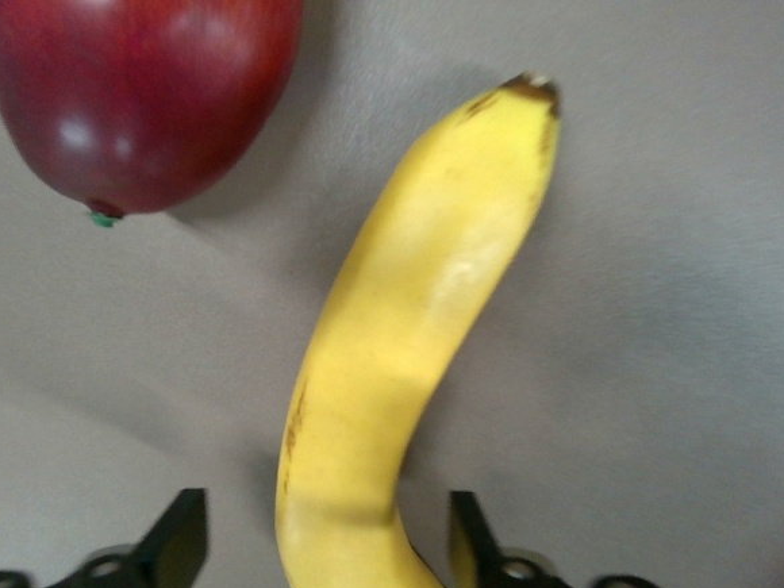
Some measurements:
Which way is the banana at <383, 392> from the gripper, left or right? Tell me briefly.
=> Looks like right.
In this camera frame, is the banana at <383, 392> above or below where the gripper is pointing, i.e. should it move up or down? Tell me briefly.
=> Should be up.
